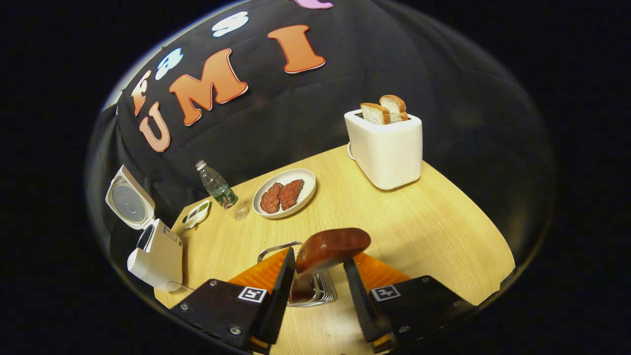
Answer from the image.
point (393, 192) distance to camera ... 335 mm
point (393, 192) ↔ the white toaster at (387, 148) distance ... 132 mm
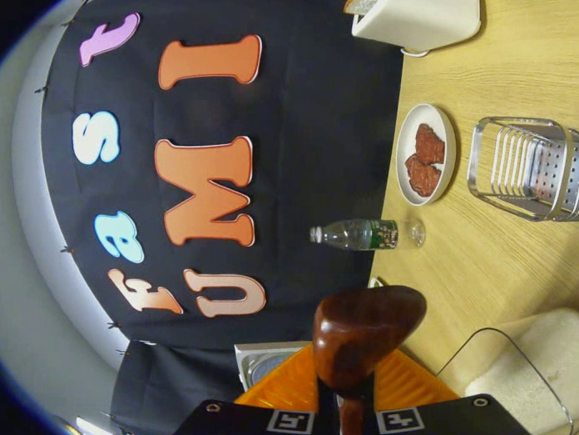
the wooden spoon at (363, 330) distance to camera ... 71 mm
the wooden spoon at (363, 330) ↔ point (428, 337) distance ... 504 mm
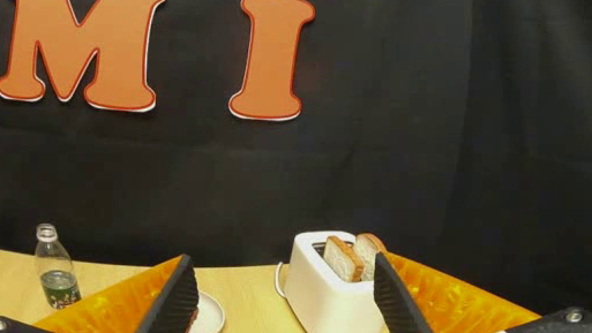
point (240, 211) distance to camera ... 841 mm
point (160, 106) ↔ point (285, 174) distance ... 325 mm
